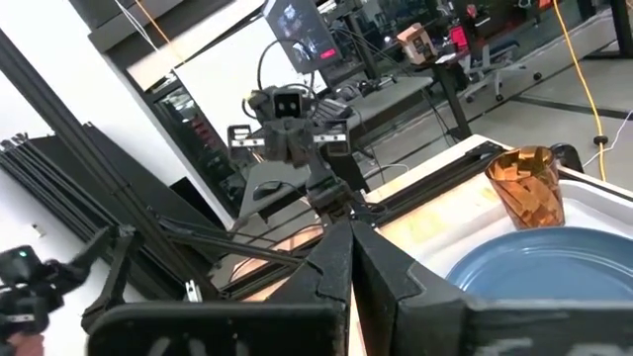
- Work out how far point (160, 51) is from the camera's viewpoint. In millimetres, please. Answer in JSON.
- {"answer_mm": 2926}
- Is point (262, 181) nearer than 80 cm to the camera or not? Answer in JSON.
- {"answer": false}
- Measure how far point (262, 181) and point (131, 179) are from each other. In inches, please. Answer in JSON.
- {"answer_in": 84.0}
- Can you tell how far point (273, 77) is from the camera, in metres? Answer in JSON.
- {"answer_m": 2.904}
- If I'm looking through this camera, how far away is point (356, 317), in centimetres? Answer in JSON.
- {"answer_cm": 52.6}
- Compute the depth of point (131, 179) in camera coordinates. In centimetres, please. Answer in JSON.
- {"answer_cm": 280.0}
